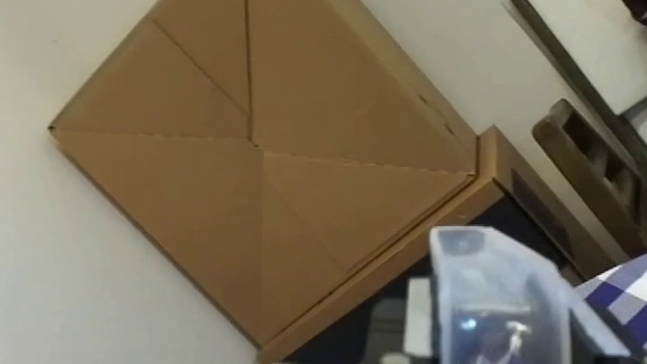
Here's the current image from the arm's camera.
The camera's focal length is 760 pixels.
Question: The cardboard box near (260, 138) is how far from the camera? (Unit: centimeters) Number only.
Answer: 128

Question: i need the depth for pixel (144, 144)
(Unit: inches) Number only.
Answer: 51

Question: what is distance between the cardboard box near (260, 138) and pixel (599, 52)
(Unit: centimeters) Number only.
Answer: 69

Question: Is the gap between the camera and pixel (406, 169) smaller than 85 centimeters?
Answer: no

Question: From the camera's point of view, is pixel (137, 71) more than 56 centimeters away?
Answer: yes

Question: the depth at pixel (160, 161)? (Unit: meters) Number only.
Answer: 1.29

